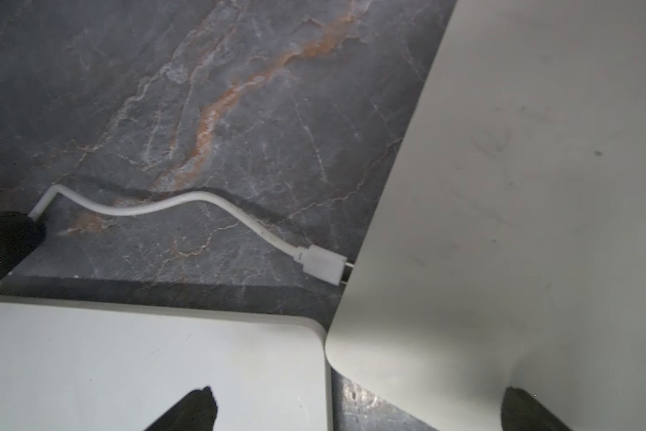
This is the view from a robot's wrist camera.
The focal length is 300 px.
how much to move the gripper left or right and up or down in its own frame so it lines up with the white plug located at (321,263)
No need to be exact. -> 2 cm left, 3 cm up
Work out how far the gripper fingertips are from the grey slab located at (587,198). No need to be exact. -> about 9 cm
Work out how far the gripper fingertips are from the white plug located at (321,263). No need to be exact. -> about 5 cm
